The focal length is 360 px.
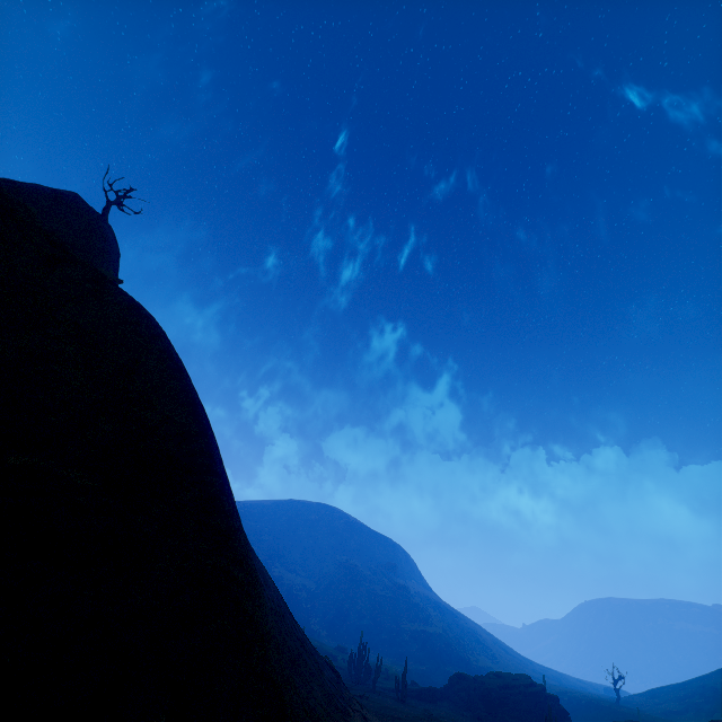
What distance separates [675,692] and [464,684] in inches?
2389

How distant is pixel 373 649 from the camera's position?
75250mm

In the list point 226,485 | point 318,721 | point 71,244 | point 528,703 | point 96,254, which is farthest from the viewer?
point 528,703

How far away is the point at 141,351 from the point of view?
11414 millimetres

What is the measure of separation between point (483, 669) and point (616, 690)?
24.3m

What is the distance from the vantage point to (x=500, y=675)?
4831 centimetres

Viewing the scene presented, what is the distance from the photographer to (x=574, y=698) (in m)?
70.9

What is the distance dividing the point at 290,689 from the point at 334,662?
217 feet

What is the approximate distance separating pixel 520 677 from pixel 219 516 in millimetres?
59251

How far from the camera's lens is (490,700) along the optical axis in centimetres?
4303

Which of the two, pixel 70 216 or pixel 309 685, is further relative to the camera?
pixel 70 216

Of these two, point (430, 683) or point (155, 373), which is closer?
point (155, 373)

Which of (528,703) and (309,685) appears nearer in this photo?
(309,685)

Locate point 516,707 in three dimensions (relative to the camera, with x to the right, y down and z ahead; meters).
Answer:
(18.19, 40.69, 42.34)

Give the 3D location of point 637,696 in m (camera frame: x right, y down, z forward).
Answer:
(59.46, 72.05, 77.50)

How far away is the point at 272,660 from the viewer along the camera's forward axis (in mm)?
8547

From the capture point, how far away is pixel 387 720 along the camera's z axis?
85.9ft

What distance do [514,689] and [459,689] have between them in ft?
23.0

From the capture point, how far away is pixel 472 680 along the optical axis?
160 feet

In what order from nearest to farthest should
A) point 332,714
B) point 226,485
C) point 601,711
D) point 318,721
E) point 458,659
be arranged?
point 226,485, point 318,721, point 332,714, point 601,711, point 458,659

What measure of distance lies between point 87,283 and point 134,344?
295 centimetres

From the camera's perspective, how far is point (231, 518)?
944 cm

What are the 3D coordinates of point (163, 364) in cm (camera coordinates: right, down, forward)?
(-644, 13, 1175)
